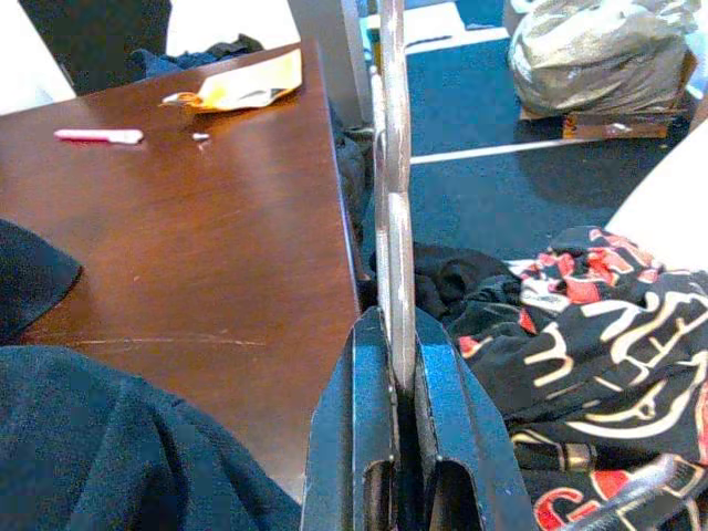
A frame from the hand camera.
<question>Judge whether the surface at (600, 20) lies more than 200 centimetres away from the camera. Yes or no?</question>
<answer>no</answer>
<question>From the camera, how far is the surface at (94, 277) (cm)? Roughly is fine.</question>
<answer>30 centimetres</answer>
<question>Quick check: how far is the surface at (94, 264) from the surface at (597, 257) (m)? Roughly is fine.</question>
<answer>0.38 metres</answer>
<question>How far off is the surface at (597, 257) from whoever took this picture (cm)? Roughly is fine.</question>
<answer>37 centimetres</answer>
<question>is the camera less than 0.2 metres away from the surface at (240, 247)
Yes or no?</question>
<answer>no</answer>
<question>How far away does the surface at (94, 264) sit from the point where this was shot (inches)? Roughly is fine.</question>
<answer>12 inches</answer>
